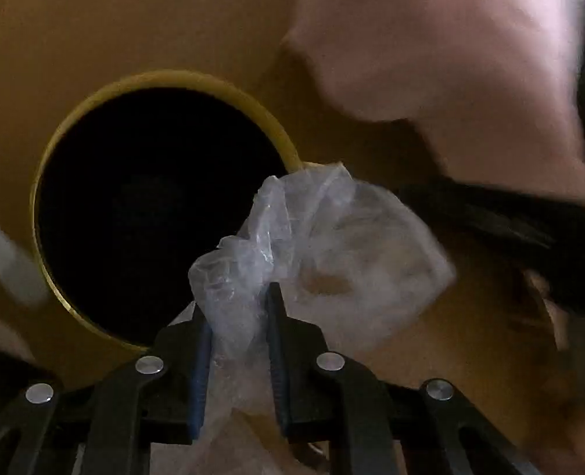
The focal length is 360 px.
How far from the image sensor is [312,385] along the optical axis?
0.254 ft

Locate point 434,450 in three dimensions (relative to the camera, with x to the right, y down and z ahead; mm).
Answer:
(30, 41, 57)

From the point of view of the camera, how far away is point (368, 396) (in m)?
0.07

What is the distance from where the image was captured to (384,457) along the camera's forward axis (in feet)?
0.17

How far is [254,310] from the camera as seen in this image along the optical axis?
11.5 cm

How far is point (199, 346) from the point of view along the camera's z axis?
0.291 feet

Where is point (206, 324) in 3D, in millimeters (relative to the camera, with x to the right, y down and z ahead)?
(-25, 26, 102)

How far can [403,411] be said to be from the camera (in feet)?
0.23

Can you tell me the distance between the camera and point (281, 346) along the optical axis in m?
0.09

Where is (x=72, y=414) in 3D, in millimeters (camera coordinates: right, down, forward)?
(-44, 39, 58)

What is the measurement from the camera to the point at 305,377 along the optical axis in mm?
79

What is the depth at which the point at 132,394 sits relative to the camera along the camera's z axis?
63mm
